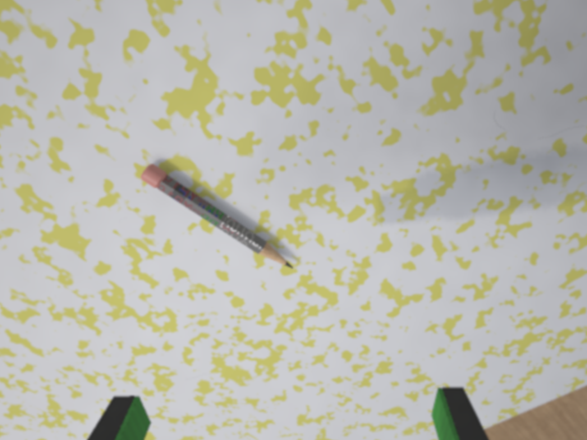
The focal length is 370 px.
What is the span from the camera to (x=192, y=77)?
164 mm

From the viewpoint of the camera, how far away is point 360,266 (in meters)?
0.207

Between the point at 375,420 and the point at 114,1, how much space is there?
0.991 ft

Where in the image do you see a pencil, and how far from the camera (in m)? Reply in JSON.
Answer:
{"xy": [209, 212], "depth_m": 0.185}

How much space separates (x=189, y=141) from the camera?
0.178 meters

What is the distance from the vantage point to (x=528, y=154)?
0.169 metres

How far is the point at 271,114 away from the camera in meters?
0.169

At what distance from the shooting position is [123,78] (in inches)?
6.55

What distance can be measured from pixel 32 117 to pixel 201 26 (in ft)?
0.288

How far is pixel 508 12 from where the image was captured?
0.144 meters

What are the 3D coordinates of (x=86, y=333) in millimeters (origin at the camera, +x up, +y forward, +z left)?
(-73, 243, 131)

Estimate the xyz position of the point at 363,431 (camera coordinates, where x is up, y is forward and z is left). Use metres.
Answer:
(-0.172, 0.285, -0.057)

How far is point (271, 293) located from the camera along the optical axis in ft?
0.720

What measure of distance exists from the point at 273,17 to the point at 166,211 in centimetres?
10.5
